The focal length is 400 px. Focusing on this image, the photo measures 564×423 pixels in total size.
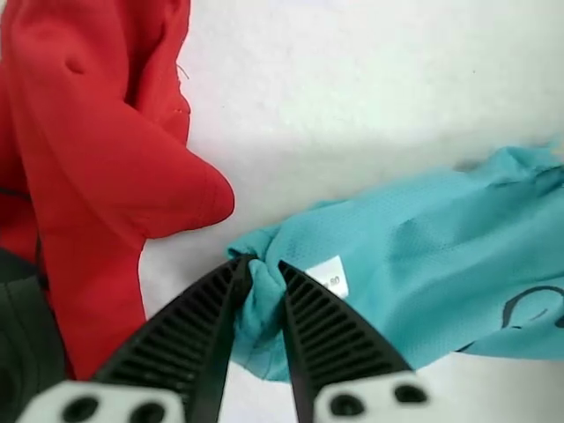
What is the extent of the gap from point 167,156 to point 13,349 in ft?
0.355

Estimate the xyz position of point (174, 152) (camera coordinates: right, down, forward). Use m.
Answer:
(-0.039, -0.021, 0.144)

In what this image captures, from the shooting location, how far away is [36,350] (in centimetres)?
17.0

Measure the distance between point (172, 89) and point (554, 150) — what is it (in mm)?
156

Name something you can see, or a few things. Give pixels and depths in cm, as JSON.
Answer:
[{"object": "red shirt", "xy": [89, 150], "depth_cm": 12.8}]

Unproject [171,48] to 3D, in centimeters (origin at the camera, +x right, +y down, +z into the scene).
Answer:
(-3.7, -5.4, 13.3)

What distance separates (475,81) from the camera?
0.164 meters

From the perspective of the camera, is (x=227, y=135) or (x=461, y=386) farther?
(x=461, y=386)

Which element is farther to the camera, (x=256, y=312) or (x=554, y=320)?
(x=554, y=320)

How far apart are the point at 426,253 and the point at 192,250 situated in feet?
0.353

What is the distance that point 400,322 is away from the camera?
174 millimetres

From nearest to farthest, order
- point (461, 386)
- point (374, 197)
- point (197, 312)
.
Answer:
point (197, 312) → point (374, 197) → point (461, 386)

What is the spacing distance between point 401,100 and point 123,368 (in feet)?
0.468

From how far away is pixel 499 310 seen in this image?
0.561 feet

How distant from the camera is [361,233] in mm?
156

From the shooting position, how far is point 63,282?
155mm

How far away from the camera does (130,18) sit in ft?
0.410

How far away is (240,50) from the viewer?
163 millimetres
